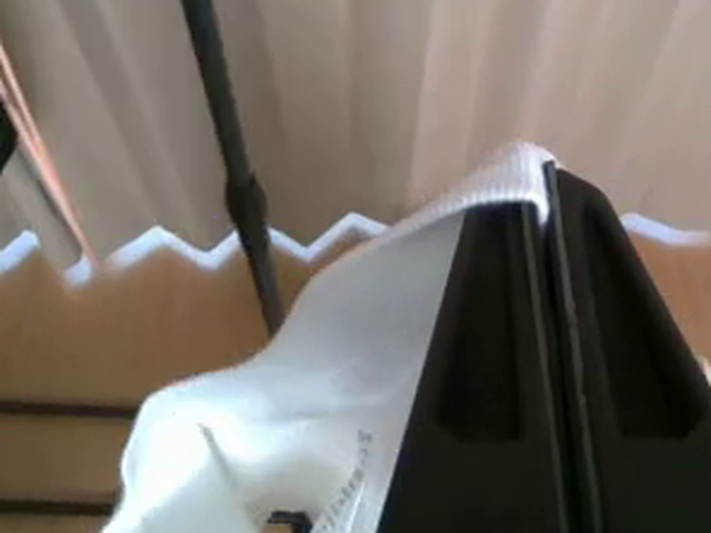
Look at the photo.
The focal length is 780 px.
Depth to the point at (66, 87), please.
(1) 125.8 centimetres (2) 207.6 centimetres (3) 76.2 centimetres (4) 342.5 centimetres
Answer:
(1)
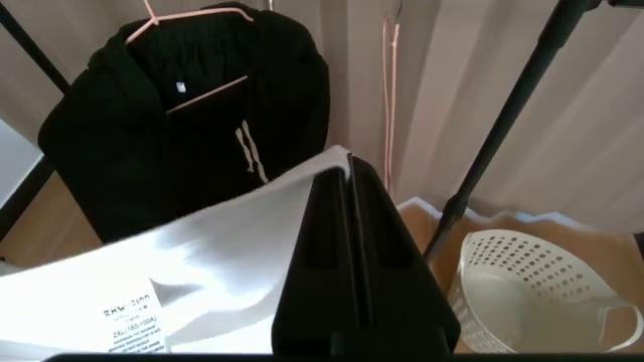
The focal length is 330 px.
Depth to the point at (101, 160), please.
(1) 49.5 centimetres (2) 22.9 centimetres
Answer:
(1)
